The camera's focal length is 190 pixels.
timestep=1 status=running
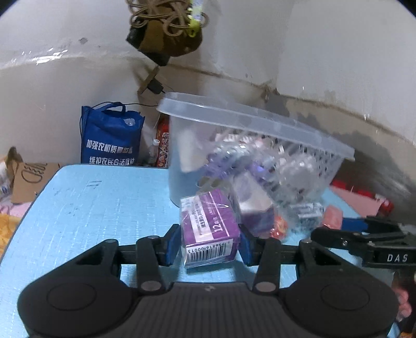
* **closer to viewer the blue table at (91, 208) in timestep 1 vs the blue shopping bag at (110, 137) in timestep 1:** blue table
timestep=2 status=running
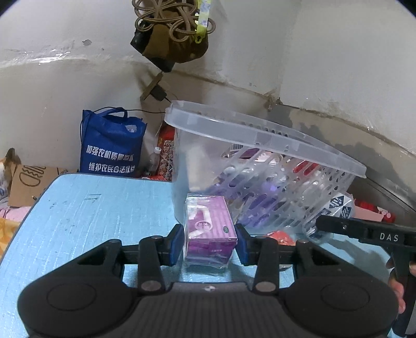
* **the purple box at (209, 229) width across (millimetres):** 37
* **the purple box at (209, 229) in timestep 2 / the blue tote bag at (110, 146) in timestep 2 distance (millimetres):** 643
